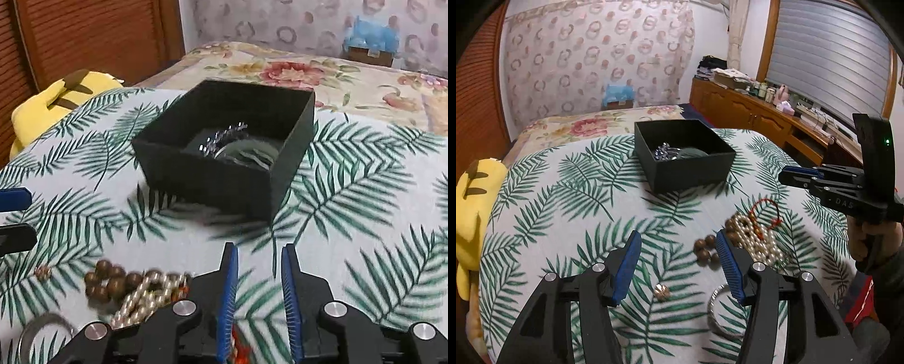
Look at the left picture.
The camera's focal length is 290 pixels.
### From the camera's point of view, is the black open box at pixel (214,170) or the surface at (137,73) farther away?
surface at (137,73)

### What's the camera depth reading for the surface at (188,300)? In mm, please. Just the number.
82

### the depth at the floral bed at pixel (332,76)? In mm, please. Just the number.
1102

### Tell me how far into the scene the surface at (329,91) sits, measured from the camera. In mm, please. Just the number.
1008

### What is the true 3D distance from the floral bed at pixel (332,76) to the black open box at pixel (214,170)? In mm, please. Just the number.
1092

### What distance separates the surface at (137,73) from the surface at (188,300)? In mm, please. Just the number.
1337

